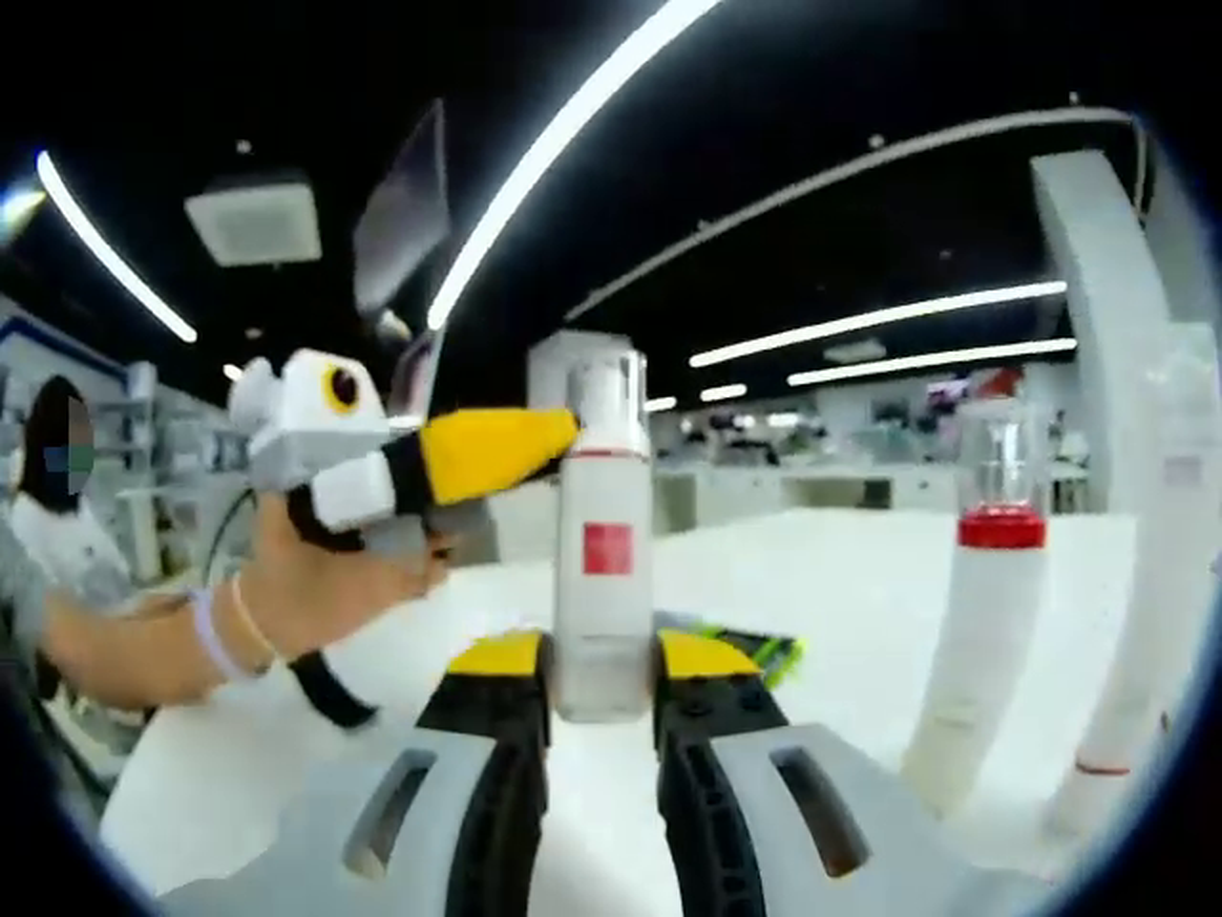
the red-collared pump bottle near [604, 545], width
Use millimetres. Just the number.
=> 25
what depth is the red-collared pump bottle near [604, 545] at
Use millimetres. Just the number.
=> 107
